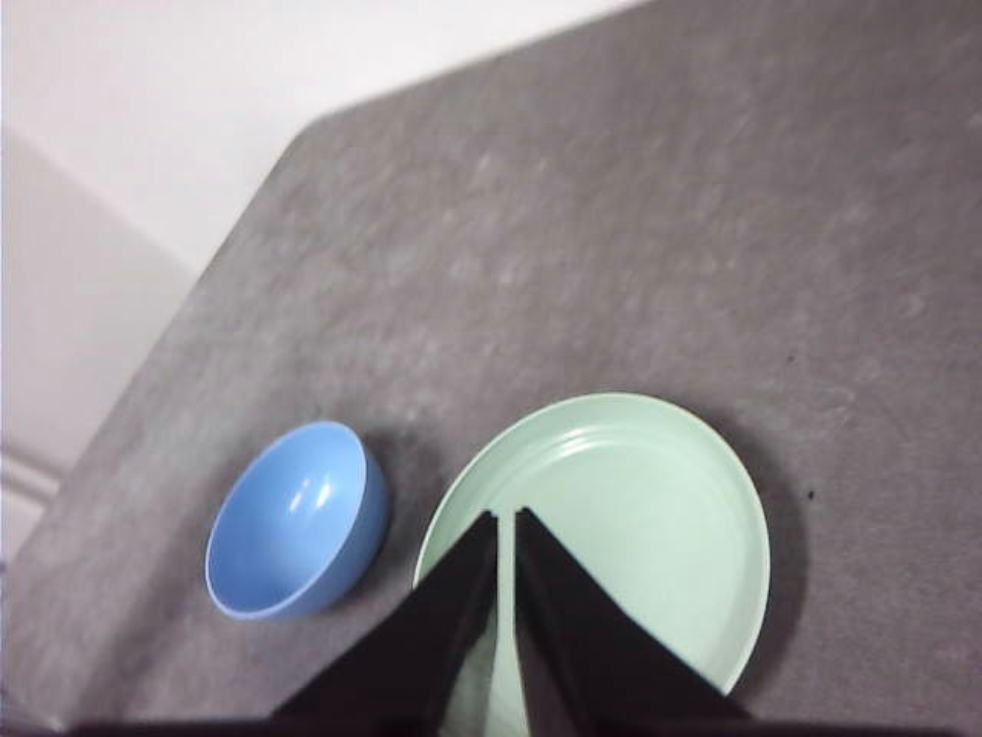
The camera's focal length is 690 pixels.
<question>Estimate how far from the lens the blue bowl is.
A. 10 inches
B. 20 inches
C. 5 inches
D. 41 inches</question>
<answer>B. 20 inches</answer>
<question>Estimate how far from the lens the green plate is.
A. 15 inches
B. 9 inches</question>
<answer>A. 15 inches</answer>
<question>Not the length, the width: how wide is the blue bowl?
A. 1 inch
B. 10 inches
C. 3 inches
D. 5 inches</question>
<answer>D. 5 inches</answer>
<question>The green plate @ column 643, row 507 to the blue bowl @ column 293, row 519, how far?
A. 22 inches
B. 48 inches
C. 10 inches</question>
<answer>C. 10 inches</answer>
